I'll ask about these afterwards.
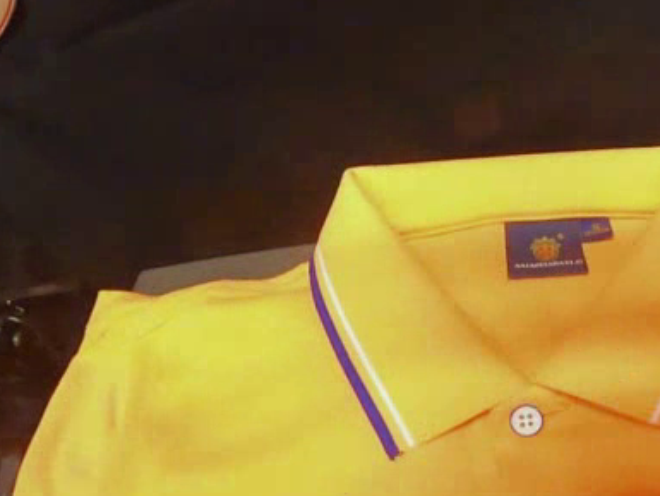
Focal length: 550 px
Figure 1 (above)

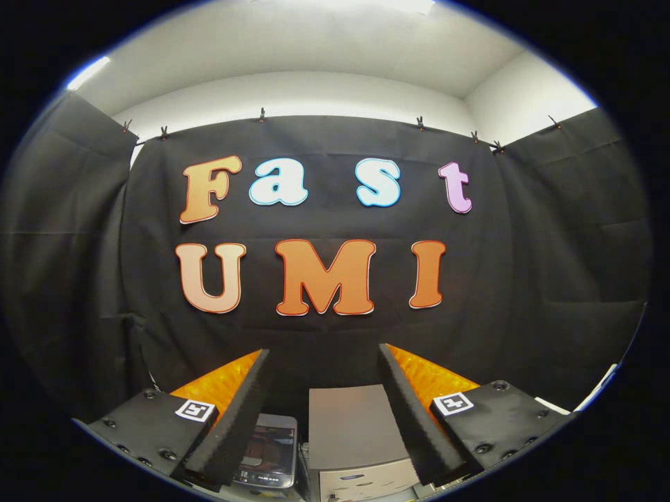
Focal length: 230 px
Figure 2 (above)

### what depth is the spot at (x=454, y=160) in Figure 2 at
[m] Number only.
1.138

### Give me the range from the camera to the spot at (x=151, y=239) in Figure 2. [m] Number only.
0.806

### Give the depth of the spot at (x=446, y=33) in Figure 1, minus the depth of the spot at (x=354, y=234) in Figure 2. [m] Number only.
-0.406

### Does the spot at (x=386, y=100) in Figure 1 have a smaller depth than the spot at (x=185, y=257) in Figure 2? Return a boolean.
True

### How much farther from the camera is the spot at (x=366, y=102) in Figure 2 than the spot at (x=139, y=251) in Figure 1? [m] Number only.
0.342

